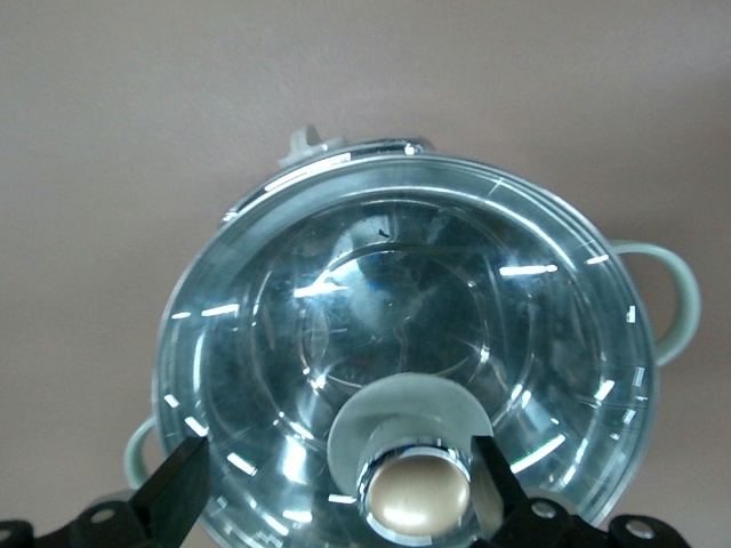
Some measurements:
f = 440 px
Operator: Say how far the tool tip is from the lid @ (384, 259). [cm] Roughly is fine.
Robot: 13 centimetres
